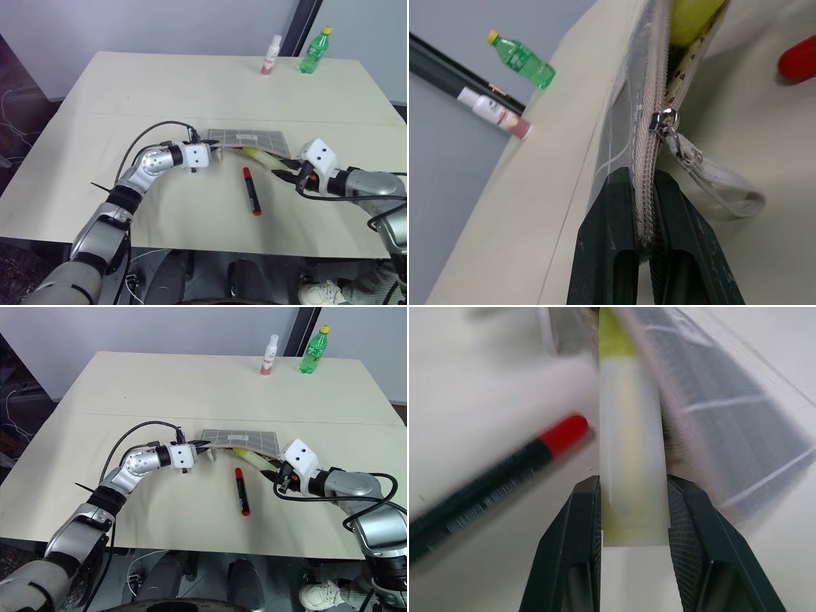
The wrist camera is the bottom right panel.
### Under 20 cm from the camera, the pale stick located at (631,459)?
Yes

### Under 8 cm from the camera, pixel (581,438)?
No

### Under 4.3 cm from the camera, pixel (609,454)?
No

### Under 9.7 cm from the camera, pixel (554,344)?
No

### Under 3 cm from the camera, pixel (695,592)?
No

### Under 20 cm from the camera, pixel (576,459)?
Yes

